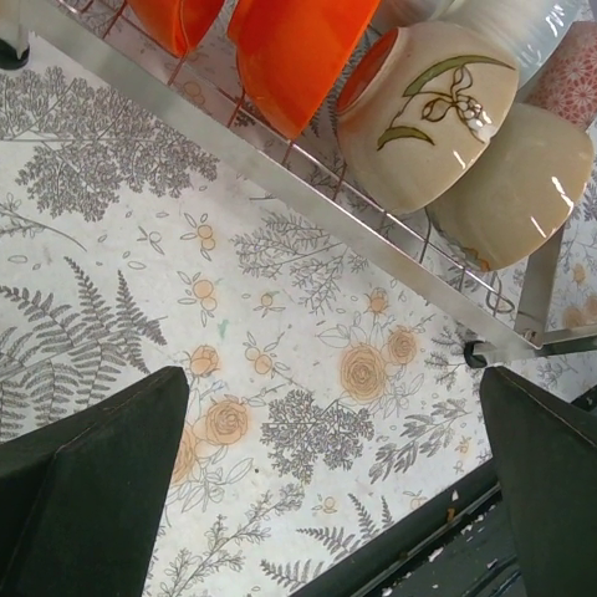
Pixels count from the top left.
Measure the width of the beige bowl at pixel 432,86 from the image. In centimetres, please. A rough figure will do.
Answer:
Around 10 centimetres across.
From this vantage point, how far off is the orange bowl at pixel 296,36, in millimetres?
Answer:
Depth: 259 millimetres.
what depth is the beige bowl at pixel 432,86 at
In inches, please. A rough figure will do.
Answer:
Approximately 11 inches.
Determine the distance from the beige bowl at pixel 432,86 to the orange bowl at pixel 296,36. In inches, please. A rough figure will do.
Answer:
Roughly 3 inches.
